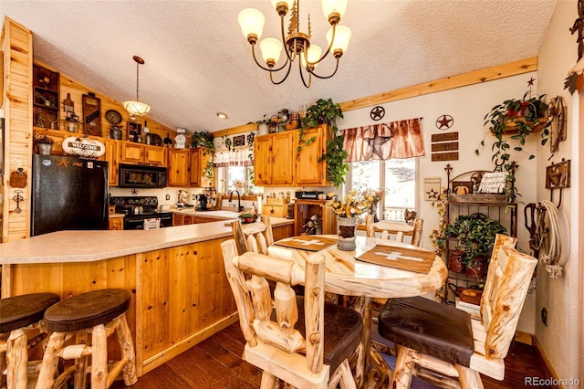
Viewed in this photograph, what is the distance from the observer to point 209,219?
3936 millimetres

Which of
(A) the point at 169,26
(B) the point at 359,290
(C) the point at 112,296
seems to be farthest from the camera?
(A) the point at 169,26

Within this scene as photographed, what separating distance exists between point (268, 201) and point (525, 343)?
10.7 ft

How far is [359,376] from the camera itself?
1.49 m

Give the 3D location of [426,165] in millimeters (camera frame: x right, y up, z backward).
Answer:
(1539, 329, -2682)

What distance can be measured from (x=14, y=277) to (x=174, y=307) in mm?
968

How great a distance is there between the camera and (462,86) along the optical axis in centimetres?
247

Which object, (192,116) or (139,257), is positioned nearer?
(139,257)

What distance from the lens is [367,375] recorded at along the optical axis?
1.59 metres

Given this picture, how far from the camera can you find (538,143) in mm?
2102

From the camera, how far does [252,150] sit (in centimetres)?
431

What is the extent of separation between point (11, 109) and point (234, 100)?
8.47ft

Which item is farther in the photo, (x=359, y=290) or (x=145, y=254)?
(x=145, y=254)

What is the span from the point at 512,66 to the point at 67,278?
13.2 ft

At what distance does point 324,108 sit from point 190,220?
3011 mm

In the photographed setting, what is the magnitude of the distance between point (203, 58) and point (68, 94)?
286cm

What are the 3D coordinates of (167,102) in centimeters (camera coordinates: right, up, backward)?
(-219, 161, -412)

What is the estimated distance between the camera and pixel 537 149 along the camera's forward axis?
214 cm

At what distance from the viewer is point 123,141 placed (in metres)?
4.27

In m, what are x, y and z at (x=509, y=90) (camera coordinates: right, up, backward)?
(2.09, 0.99, -2.25)

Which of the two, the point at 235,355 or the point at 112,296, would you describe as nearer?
the point at 112,296

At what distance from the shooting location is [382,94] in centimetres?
294

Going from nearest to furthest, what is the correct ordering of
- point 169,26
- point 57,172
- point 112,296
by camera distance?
point 112,296, point 169,26, point 57,172
